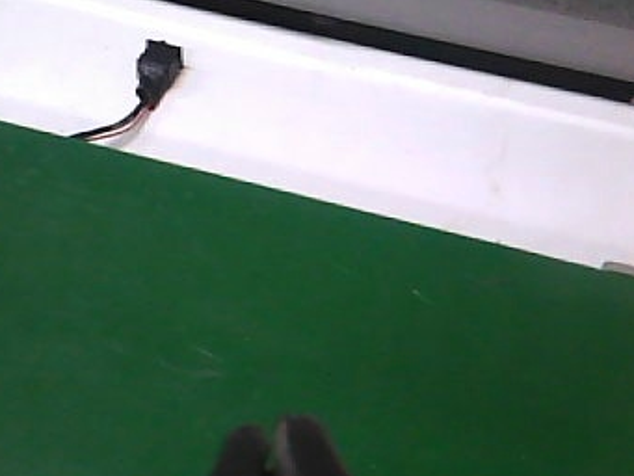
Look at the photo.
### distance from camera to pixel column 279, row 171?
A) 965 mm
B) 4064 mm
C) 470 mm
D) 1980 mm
C)

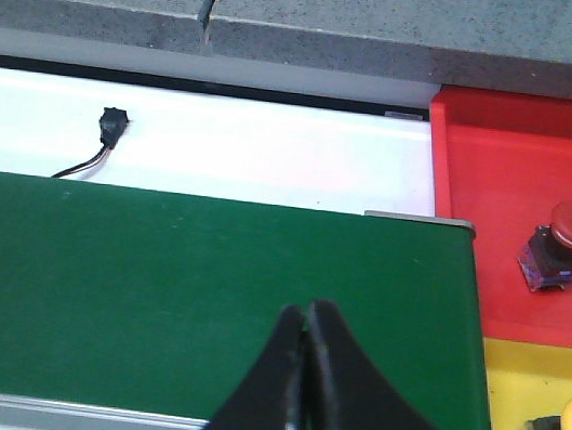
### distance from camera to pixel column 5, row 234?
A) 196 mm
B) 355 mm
B)

